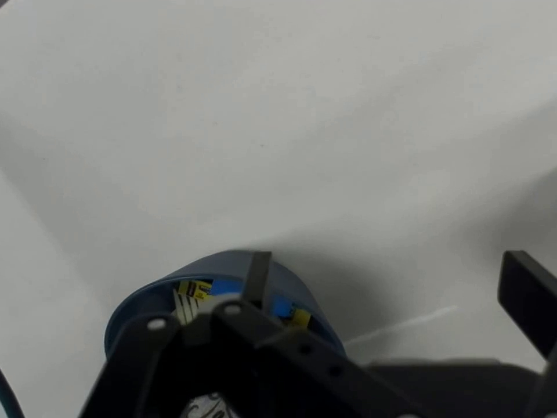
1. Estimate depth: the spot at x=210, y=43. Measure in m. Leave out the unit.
0.254
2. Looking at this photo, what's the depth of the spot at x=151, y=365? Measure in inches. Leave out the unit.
3.8
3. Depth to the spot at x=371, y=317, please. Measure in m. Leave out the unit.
0.351
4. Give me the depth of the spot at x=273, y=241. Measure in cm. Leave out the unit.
32.4
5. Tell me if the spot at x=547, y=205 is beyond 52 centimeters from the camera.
nope
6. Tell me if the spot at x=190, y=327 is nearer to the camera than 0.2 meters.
yep
